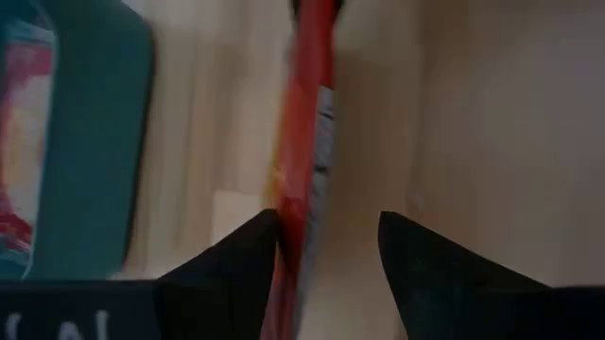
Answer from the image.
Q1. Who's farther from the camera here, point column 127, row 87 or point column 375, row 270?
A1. Point column 127, row 87

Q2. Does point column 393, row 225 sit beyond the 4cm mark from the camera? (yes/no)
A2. Yes

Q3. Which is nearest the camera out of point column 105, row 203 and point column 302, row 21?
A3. Point column 302, row 21

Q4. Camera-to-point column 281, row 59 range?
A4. 19.7cm

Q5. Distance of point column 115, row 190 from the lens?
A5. 23.6cm

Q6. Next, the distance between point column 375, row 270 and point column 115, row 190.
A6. 20.2cm

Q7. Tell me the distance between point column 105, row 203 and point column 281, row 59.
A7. 17.0cm

